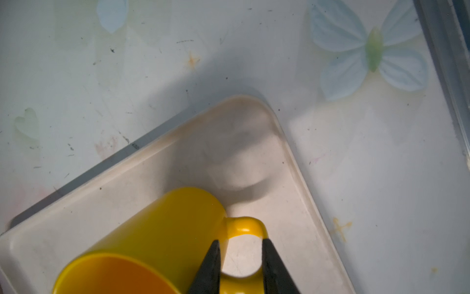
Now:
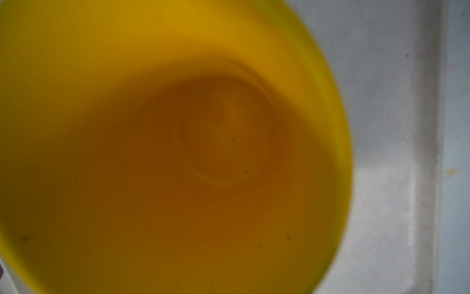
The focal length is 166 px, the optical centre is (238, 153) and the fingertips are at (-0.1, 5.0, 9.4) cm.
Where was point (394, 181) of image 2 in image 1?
[310, 241]
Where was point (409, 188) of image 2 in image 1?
[322, 245]
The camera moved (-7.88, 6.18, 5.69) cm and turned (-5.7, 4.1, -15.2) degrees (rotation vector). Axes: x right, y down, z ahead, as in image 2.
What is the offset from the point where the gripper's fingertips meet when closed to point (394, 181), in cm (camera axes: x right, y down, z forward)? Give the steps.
Same point in image 1: (310, 241)
Lens distortion: small
With the camera's turn undone = (310, 241) rotated by (5.7, -4.1, 15.2) degrees = (272, 232)
Parallax in x = 272 - 394 = -122 px
Pixels from centre = 272 - 238 = 34 px
Depth = (focal length * move right - pixels from centre * move ahead) / parallax = (166 * (-7.88) - 34 * 5.69) / (-122) = (-1308.08 - 193.46) / (-122) = -1501.54 / (-122) = 12.3 cm
Right of the camera ≈ 11.6 cm
Down from the camera ≈ 1.9 cm
From the fingertips = (right, down, depth) - fingertips = (11.6, 1.9, 12.3) - (-0.1, 5.0, 9.4) = (11.7, -3.1, 2.9) cm
Between the fingers? no
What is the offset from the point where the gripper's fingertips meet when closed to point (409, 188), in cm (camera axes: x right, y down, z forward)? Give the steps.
Same point in image 1: (322, 245)
Lens distortion: small
With the camera's turn undone = (322, 245) rotated by (5.7, -4.1, 15.2) degrees = (281, 238)
Parallax in x = 281 - 409 = -128 px
Pixels from centre = 281 - 238 = 43 px
Depth = (focal length * move right - pixels from centre * move ahead) / parallax = (166 * (-7.88) - 43 * 5.69) / (-128) = (-1308.08 - 244.67) / (-128) = -1552.75 / (-128) = 12.1 cm
Right of the camera ≈ 12.6 cm
Down from the camera ≈ 2.4 cm
From the fingertips = (right, down, depth) - fingertips = (12.6, 2.4, 12.1) - (-0.1, 5.0, 9.4) = (12.7, -2.6, 2.7) cm
Between the fingers? no
